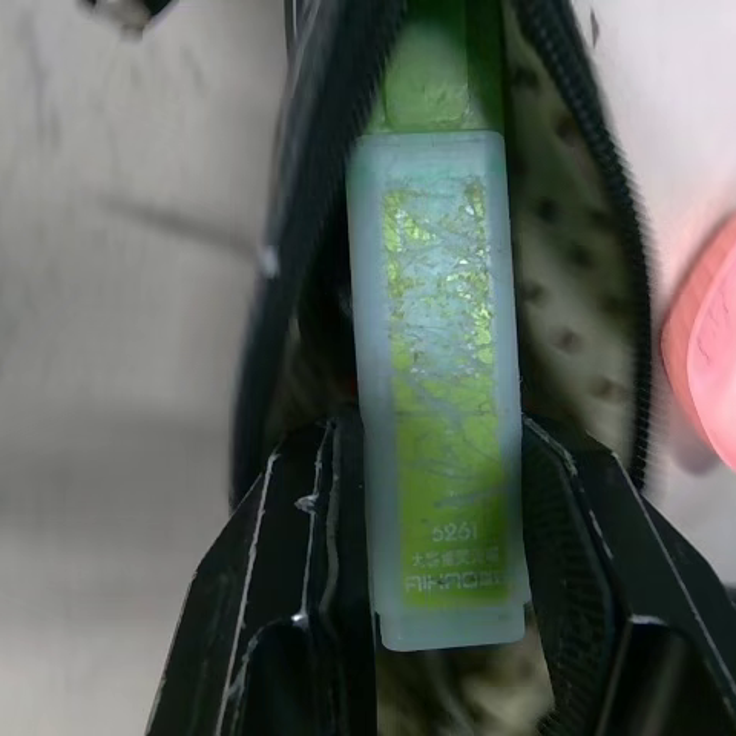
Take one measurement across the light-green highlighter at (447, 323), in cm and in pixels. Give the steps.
Physical span: about 2.3 cm
Edge pixels: (353, 329), (515, 320)
Span in pixels = sqrt((515 - 353)^2 + (329 - 320)^2) = 162 px
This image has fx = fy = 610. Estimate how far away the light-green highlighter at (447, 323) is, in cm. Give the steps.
Depth = focal length * physical span / span in pixels = 610 * 2.3 / 162 = 8.7 cm
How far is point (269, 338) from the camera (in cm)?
9.4
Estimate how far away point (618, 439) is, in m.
0.109
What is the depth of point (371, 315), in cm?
8.8
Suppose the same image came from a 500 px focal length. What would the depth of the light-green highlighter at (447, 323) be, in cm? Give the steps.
Depth = focal length * physical span / span in pixels = 500 * 2.3 / 162 = 7.1 cm
